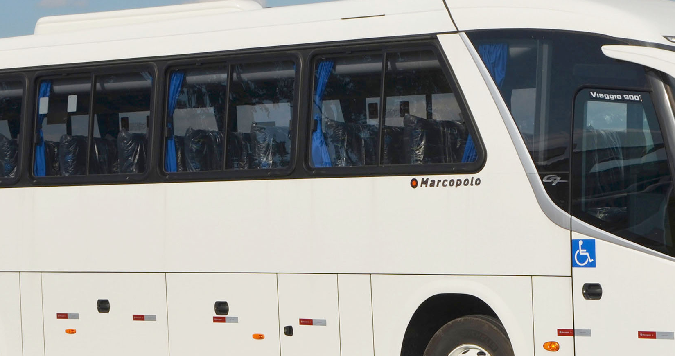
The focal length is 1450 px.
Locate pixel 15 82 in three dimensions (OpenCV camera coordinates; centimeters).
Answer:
(-311, -92, 1401)

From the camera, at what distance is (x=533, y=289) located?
1053 centimetres

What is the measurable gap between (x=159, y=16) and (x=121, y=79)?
78 centimetres

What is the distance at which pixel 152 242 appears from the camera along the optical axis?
505 inches

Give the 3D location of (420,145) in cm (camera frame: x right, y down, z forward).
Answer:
(64, -25, 1111)

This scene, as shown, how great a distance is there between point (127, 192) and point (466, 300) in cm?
349

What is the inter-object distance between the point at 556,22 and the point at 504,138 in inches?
36.7

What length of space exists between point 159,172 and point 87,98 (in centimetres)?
124

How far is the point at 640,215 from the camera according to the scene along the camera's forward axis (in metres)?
10.1

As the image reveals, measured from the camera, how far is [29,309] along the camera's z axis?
45.3ft

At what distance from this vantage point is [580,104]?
10.4 metres

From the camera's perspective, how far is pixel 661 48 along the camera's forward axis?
10147 mm

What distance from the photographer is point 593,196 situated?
1025 cm

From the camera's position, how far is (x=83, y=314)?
13.4 meters

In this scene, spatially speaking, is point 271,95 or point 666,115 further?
point 271,95

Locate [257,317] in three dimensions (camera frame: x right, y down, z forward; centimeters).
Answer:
(-67, 117, 1216)

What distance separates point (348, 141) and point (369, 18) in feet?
3.34

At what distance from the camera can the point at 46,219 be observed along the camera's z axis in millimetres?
13558

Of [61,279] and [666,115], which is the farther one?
[61,279]

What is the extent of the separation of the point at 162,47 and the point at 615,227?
4801mm

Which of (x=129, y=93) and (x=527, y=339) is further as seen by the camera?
(x=129, y=93)
